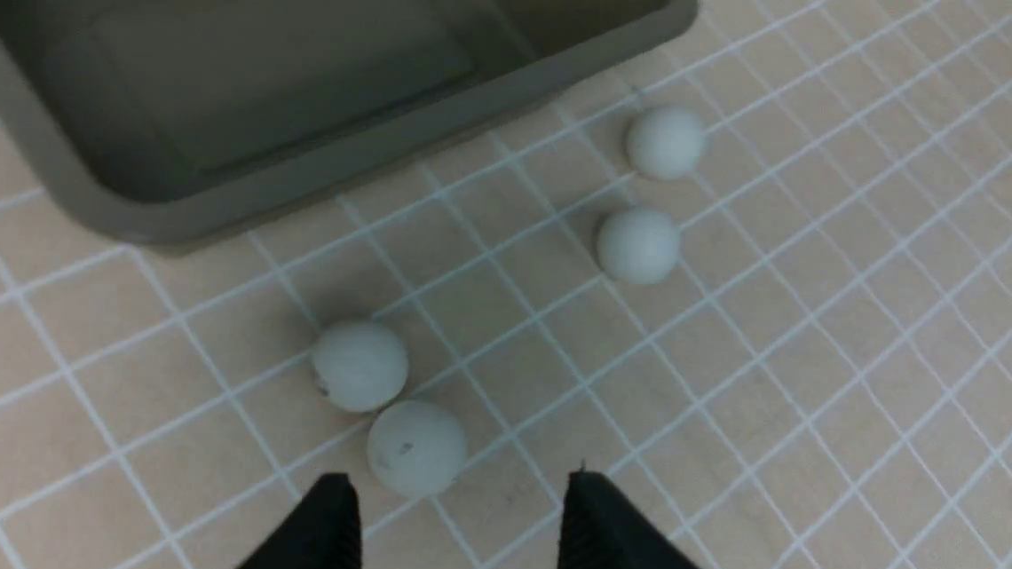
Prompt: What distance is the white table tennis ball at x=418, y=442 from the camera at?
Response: About 0.309 metres.

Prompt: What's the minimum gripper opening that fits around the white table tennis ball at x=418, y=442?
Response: About 0.039 metres.

